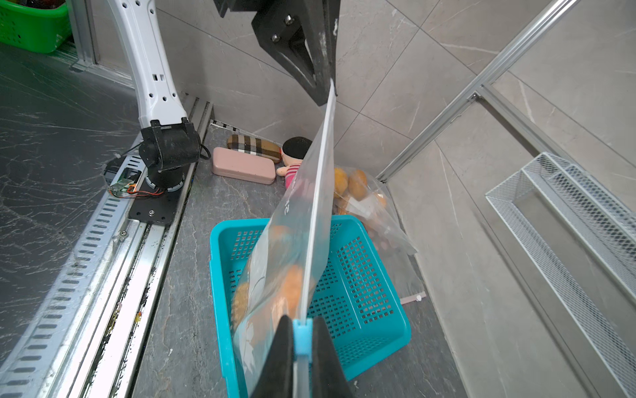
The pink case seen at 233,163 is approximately 7.1 cm in width.
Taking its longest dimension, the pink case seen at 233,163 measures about 15.9 cm.
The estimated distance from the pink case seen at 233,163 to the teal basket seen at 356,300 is 42.9 cm.
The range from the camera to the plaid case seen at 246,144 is 61.2 cm.
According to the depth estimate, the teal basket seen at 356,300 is 51.4 cm from the camera.
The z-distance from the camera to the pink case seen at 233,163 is 56.0 cm.
